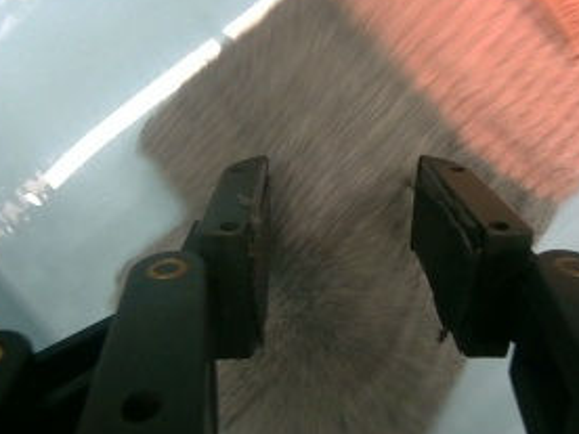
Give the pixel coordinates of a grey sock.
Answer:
(330, 298)

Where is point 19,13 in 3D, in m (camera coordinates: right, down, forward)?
(-0.081, -0.061, 0.139)

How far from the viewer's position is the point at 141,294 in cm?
6.8

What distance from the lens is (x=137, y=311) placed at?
0.065 metres

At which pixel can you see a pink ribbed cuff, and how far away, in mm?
[508, 47], 123 mm

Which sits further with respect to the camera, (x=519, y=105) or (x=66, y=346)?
(x=519, y=105)

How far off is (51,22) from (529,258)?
0.145 meters

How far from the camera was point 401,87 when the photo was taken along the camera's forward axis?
0.120m

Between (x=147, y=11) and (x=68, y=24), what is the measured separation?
24mm

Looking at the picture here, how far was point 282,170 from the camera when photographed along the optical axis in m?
0.123

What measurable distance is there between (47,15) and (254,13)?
62 mm

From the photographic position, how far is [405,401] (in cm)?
13.1

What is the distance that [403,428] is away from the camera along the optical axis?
0.435 feet

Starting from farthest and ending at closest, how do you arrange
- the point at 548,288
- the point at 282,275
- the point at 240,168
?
the point at 282,275
the point at 240,168
the point at 548,288

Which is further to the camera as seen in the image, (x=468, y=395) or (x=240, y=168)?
(x=468, y=395)

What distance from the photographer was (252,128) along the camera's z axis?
0.421 feet

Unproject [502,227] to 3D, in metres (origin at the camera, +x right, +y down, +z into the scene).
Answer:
(0.036, 0.002, 0.074)

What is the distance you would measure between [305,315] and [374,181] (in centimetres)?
4.1

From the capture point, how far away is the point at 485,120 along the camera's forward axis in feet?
0.399
